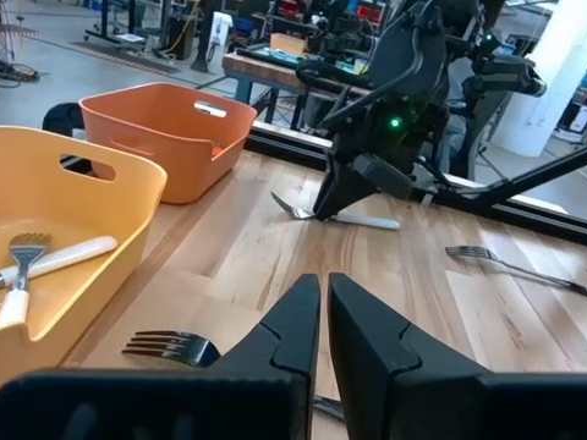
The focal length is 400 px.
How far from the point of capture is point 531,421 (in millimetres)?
36

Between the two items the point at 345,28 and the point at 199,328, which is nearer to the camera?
the point at 199,328

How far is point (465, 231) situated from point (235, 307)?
0.38 metres

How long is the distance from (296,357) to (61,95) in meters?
3.61

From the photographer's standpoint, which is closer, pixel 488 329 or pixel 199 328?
pixel 199 328

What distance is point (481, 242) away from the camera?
0.53 meters

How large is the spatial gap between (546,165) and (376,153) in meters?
0.33

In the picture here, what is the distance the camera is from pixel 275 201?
1.610 feet

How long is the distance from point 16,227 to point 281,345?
0.33 meters

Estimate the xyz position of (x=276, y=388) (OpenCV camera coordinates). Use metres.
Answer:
(-0.001, 0.015, 0.034)

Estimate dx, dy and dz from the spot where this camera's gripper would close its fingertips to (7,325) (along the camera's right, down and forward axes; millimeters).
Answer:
(-121, 21, 43)

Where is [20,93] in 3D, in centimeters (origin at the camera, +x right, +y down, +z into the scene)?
(-204.1, -94.5, 292.8)

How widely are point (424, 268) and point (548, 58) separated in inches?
208.48

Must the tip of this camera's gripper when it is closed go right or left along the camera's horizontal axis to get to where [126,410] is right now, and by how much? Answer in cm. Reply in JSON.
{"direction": "left", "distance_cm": 2.4}

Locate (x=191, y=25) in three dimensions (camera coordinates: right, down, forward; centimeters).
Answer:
(-122.5, -233.8, 474.2)

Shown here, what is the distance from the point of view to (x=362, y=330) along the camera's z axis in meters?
0.07

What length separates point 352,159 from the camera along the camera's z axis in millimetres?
434

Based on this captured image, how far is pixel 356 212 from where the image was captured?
0.52m

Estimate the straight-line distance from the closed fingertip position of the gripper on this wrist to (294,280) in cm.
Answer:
25.1

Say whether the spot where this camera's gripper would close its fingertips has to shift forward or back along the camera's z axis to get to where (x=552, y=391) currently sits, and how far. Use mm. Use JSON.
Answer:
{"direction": "back", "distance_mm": 74}

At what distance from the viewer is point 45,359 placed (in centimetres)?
19.8

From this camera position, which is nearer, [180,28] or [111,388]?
[111,388]

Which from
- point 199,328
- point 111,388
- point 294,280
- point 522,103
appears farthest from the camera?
point 522,103

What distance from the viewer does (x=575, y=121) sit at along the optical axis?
4840mm

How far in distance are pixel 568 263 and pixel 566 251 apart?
0.162 feet

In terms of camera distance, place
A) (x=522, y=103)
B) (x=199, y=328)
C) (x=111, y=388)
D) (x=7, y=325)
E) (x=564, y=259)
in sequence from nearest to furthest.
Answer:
1. (x=111, y=388)
2. (x=7, y=325)
3. (x=199, y=328)
4. (x=564, y=259)
5. (x=522, y=103)

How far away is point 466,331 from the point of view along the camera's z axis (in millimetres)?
350
